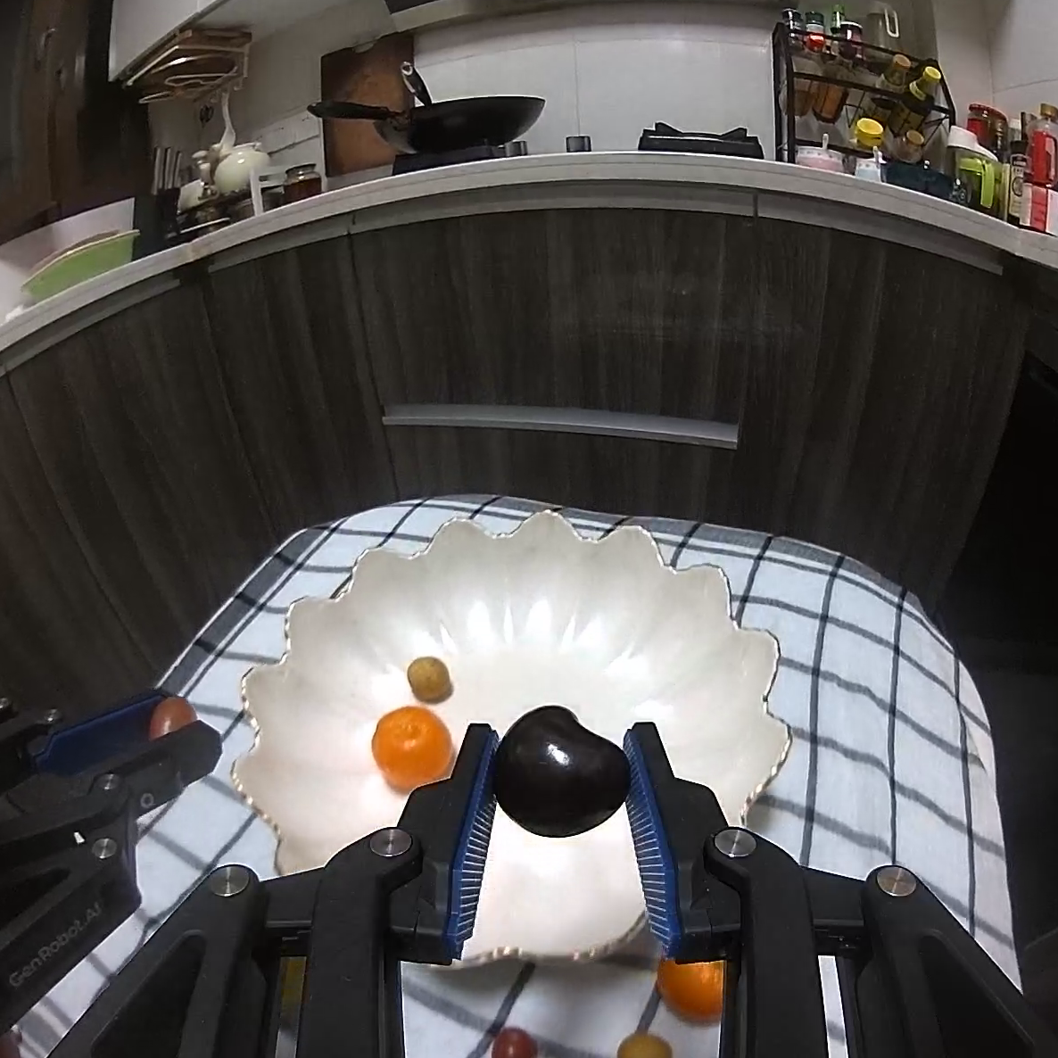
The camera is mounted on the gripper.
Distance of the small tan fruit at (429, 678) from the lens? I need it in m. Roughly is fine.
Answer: Depth: 0.32 metres.
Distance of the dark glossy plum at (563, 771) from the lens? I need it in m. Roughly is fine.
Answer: Depth: 0.10 metres.
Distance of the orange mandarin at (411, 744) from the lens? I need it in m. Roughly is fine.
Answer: Depth: 0.27 metres.
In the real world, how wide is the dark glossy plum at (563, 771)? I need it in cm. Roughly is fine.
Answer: roughly 3 centimetres
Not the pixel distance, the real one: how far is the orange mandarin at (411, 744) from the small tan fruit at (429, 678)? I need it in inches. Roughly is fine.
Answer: ~2 inches
